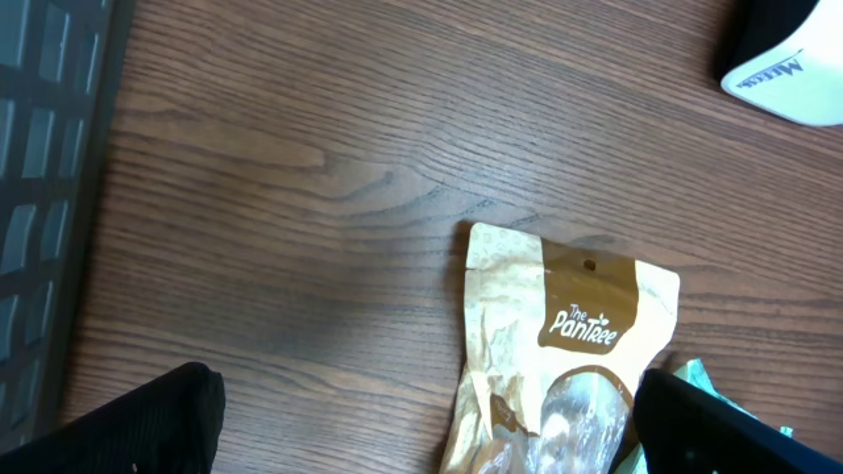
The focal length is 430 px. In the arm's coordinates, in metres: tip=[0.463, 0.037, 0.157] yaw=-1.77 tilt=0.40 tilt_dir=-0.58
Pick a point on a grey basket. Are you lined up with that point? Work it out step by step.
Grey basket: pixel (62, 34)
Spot straight below the gripper: (379, 271)
Offset right in the picture ≈ -0.123 m
Offset up in the picture ≈ 0.103 m
Picture right, in the arm's axes = (cos(yaw), sin(yaw)) = (cos(-1.77), sin(-1.77)) = (-0.198, -0.980)
Picture up, in the arm's axes = (-sin(yaw), cos(yaw)) = (0.980, -0.198)
Move = offset right × picture right + offset up × picture up = -0.123 × (-0.198, -0.980) + 0.103 × (0.980, -0.198) = (0.125, 0.100) m
New position = tip + move = (0.463, 0.037) + (0.125, 0.100) = (0.588, 0.137) m
Distance to move = √(0.125² + 0.100²) = 0.160 m
Lined up (within 0.02 m)? 0.160 ≥ 0.02, so no
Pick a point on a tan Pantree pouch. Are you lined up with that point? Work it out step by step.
Tan Pantree pouch: pixel (572, 307)
Spot straight below the gripper: (379, 271)
Offset right in the picture ≈ 0.103 m
Offset up in the picture ≈ -0.016 m
Picture right, in the arm's axes = (cos(yaw), sin(yaw)) = (cos(-1.77), sin(-1.77)) = (-0.198, -0.980)
Picture up, in the arm's axes = (-sin(yaw), cos(yaw)) = (0.980, -0.198)
Move = offset right × picture right + offset up × picture up = 0.103 × (-0.198, -0.980) + (-0.016) × (0.980, -0.198) = (-0.036, -0.098) m
New position = tip + move = (0.463, 0.037) + (-0.036, -0.098) = (0.427, -0.061) m
Distance to move = √((-0.036)² + (-0.098)²) = 0.104 m
Lined up (within 0.02 m)? 0.104 ≥ 0.02, so no
